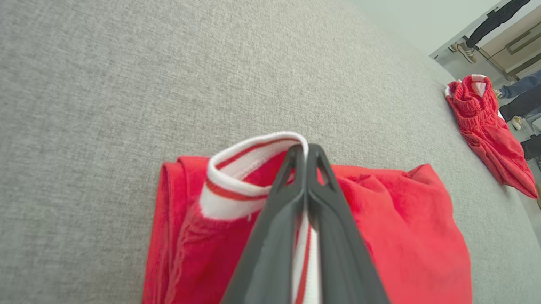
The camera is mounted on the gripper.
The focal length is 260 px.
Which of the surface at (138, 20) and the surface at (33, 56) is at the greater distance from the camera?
The surface at (138, 20)
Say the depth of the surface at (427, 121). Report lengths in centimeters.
28.2 centimetres
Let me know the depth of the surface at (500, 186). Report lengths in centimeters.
33.7 centimetres
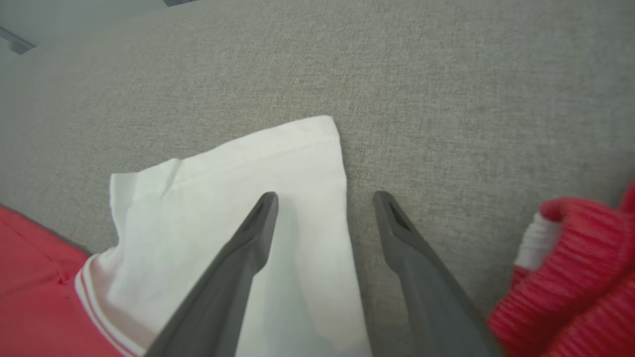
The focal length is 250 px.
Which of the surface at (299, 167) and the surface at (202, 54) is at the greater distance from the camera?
The surface at (202, 54)
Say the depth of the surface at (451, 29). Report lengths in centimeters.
11.3 centimetres
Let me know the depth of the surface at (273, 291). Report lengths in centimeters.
10.7 centimetres
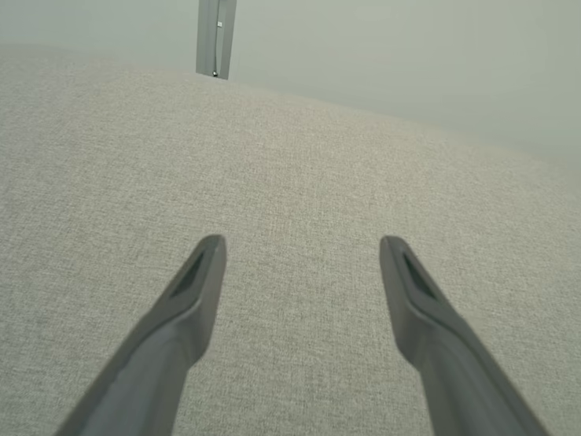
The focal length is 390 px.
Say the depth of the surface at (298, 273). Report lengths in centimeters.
22.9 centimetres
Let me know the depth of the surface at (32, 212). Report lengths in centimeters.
22.6 centimetres
